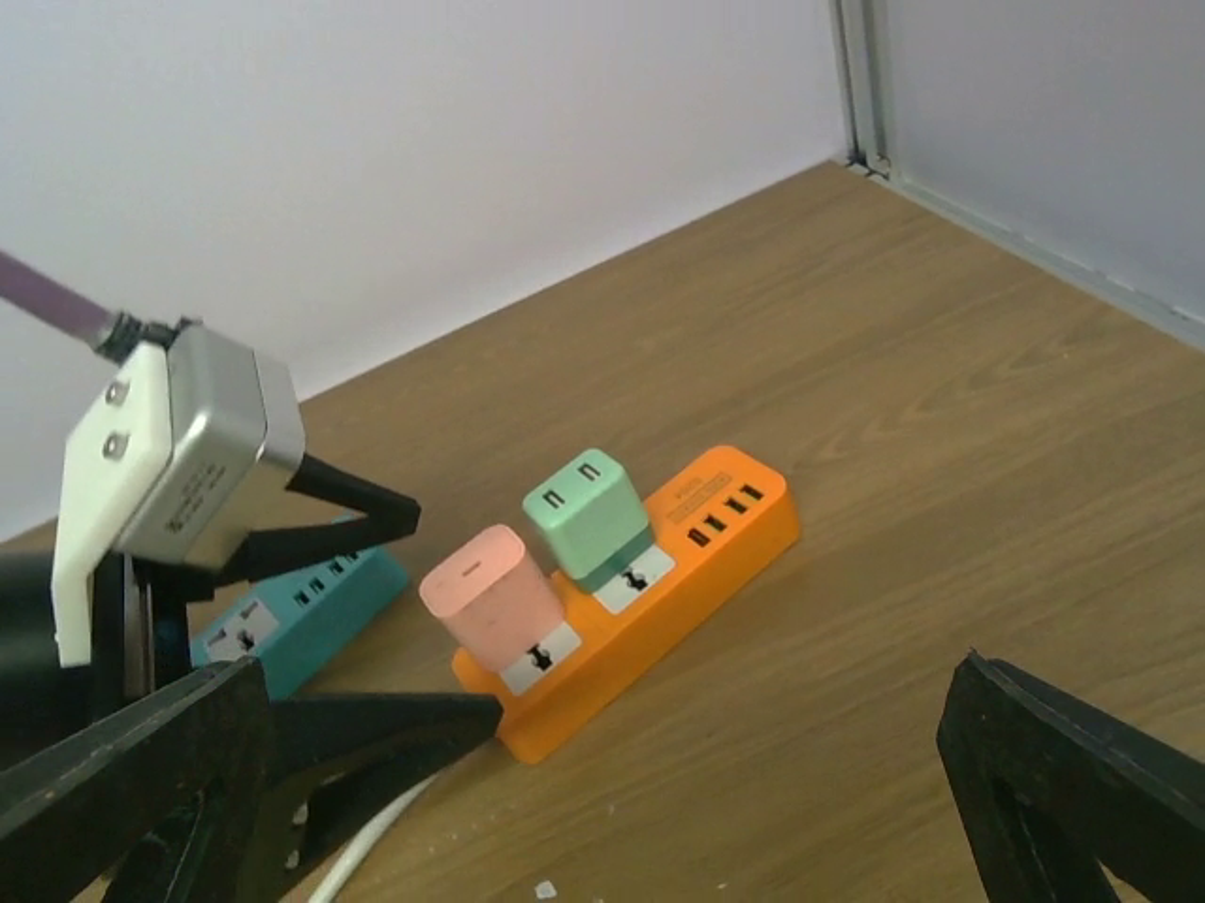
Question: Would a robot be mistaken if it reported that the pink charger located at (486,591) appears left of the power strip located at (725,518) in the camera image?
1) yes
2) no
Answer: 2

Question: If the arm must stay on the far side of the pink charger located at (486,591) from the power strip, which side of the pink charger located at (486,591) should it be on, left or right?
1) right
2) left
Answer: 2

